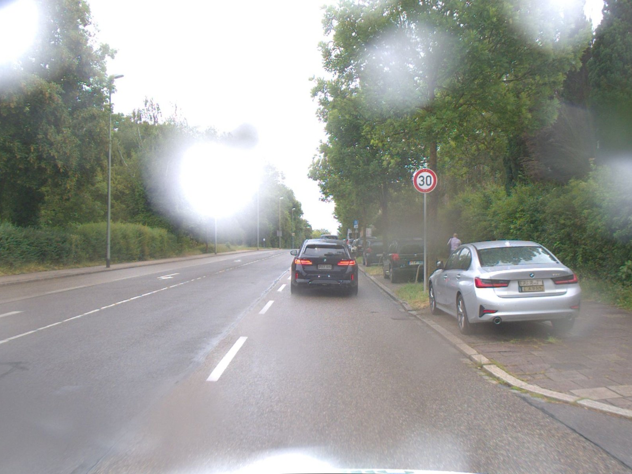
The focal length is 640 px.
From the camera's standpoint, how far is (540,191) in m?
21.7

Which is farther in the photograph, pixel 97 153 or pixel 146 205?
pixel 146 205

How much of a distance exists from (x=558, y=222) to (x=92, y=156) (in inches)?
856

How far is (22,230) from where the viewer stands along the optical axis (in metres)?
30.5

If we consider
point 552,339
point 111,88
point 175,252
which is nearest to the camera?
point 552,339

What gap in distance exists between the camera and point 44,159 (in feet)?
94.0

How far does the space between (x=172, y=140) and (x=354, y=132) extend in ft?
93.2

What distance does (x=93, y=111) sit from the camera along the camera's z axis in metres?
31.3

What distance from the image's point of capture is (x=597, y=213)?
48.3ft

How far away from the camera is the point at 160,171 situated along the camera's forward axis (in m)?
54.8

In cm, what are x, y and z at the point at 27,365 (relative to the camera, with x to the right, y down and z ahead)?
(-341, 146, 764)

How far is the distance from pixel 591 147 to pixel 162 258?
38150mm

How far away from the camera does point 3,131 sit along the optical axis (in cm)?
2794

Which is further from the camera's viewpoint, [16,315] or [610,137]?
[610,137]

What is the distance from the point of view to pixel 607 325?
34.1 feet

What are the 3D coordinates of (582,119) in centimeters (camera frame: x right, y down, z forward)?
(875, -368, 2070)

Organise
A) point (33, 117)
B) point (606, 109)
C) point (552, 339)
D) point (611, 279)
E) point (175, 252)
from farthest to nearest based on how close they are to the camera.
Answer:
point (175, 252), point (33, 117), point (606, 109), point (611, 279), point (552, 339)

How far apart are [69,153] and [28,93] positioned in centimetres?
284

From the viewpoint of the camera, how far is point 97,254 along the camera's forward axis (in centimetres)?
3809

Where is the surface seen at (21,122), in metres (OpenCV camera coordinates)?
(-14.76, -5.48, 32.29)

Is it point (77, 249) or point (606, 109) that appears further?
point (77, 249)

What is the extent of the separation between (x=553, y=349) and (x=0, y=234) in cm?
2443

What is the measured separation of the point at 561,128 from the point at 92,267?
2557 centimetres
